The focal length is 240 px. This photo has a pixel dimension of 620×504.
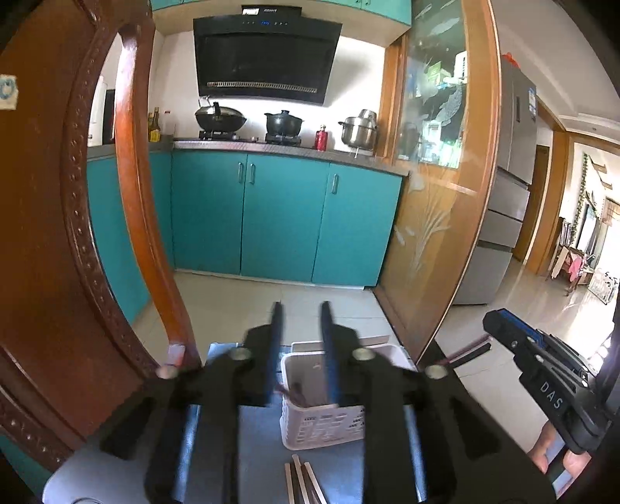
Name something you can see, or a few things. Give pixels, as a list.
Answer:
- utensil basket [329, 407]

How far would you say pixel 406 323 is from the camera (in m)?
1.06

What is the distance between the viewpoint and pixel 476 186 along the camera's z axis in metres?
0.65

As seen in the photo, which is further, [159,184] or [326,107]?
[326,107]

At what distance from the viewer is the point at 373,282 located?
1446 millimetres

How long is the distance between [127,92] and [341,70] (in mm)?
1717

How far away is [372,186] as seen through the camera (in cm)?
119.7

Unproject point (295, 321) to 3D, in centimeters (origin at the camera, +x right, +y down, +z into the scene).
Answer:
(-2.4, 34.1, 112.5)

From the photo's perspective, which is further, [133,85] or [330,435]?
[330,435]

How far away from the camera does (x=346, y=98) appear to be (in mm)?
1432

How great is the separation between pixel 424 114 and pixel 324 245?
93.9cm

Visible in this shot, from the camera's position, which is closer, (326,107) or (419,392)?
(419,392)

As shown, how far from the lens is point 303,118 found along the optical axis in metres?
1.46

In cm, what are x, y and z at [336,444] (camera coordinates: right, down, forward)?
(5.2, 27.6, 25.5)

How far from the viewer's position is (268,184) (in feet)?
3.81

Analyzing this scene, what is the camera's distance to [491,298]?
1.39m

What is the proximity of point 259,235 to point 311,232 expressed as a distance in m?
0.28

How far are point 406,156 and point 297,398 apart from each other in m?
1.38
